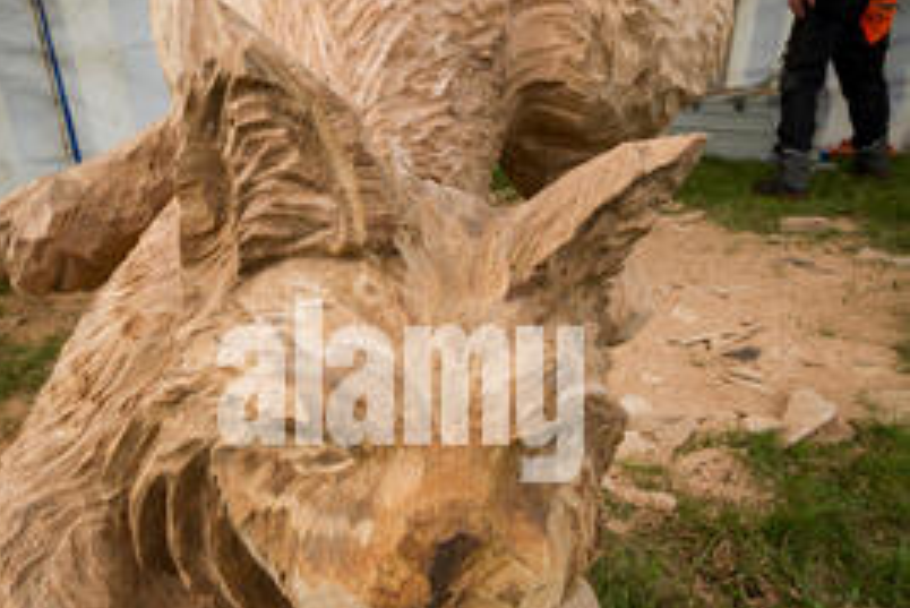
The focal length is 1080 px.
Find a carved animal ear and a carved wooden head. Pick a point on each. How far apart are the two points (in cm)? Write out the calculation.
Carved animal ear: at (269, 164), depth ≈ 82.3 cm
Carved wooden head: at (381, 280), depth ≈ 80.3 cm
Offset in the image plane ≈ 12.5 cm
Depth offset = 82.3 - 80.3 = 2.0 cm
Total distance = sqrt(offset in the image plane^2 + depth offset^2) = sqrt(12.5^2 + 2.0^2) = 12.7 cm
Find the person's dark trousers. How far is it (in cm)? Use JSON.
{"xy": [853, 62], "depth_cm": 467.3}
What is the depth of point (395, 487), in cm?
74.5
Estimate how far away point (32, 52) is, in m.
4.363
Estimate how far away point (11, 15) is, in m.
4.257
